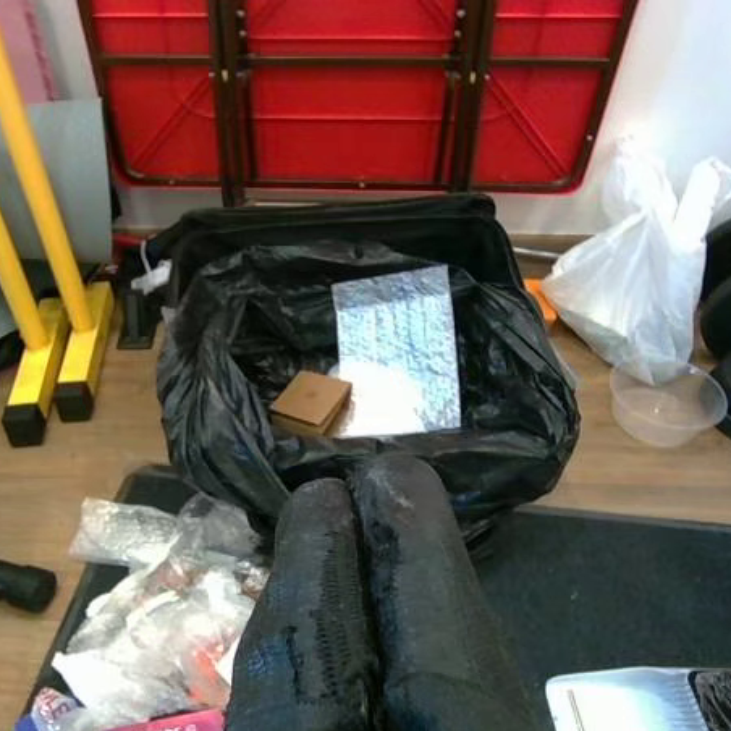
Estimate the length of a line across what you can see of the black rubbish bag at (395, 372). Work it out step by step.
Actual span ≈ 49.9 cm
Edge pixels: (157, 386), (557, 363)
Span in the image = sqrt((557 - 157)^2 + (386 - 363)^2) = 401 px
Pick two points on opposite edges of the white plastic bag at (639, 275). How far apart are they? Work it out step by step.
Actual span ≈ 34.8 cm
Edge pixels: (599, 353), (698, 164)
Span in the image = sqrt((698 - 599)^2 + (353 - 164)^2) = 213 px
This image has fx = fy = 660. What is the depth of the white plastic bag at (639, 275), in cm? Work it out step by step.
Distance from the camera = focal length * actual span / span in the image = 660 * 34.8 / 213 = 107.8 cm
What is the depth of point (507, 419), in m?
0.84
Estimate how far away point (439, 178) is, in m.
1.19
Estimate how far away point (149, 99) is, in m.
1.14
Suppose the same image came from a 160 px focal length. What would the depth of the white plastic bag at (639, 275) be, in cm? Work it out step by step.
Distance from the camera = focal length * actual span / span in the image = 160 * 34.8 / 213 = 26.1 cm
